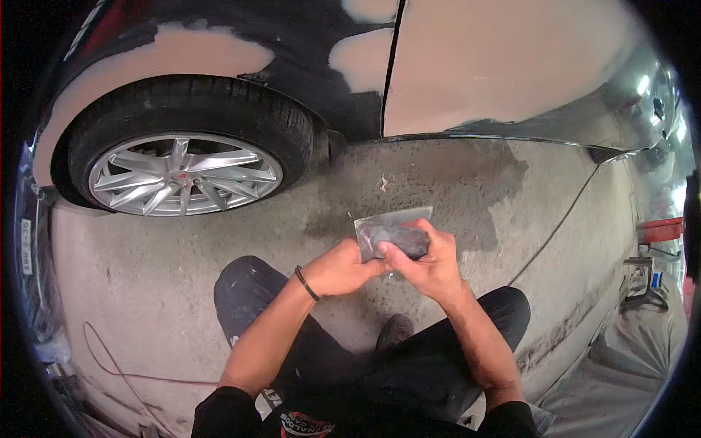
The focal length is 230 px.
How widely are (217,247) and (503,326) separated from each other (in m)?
0.827

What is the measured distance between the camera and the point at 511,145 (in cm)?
87.3

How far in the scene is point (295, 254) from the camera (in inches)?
26.79

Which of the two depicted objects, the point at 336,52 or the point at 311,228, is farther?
the point at 311,228

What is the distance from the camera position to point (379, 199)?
0.735m

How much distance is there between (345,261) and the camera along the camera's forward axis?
30.6 centimetres

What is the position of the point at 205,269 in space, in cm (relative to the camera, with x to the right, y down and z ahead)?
(-54.1, 14.5, 62.9)

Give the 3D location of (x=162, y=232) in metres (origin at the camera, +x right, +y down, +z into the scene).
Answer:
(-0.739, 0.019, 0.583)

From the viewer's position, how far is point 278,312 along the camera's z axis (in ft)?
0.936

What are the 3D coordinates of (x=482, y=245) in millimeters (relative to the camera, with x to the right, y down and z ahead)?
(468, 70, 791)

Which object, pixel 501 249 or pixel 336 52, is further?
pixel 501 249

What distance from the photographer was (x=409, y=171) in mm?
766

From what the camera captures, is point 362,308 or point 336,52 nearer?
point 336,52

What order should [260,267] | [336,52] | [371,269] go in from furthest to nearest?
1. [260,267]
2. [371,269]
3. [336,52]

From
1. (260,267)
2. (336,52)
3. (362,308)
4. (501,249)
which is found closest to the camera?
(336,52)

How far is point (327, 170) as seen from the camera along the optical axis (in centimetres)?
71.4

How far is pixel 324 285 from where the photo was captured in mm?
301

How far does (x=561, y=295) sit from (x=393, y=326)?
1080 mm

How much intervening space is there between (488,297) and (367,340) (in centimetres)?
43.4

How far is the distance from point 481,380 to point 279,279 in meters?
0.404

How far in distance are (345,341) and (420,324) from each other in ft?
0.856

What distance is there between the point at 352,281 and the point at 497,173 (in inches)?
33.74

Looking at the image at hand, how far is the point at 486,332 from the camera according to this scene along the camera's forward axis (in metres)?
0.283
